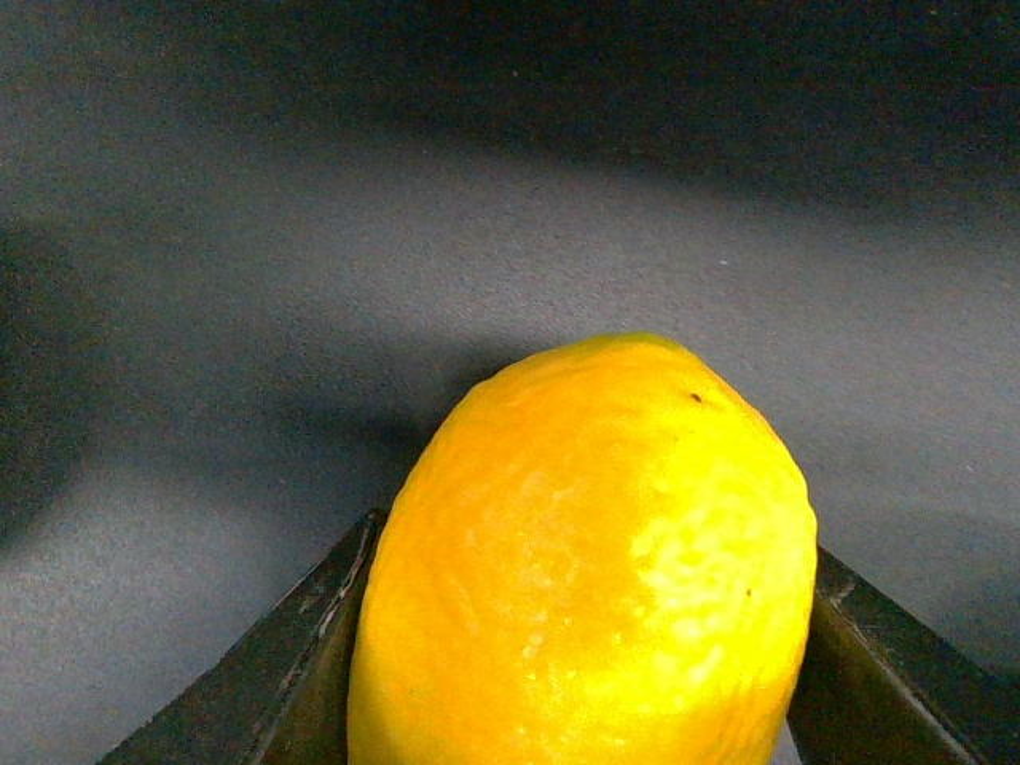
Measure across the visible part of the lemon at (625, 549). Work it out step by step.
Actual span: about 5.1 cm
Edge pixels: (378, 549), (816, 549)
Span in pixels = 816 - 378 = 438 px
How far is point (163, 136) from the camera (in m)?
0.112
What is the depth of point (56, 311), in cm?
11.4
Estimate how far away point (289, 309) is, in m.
0.114
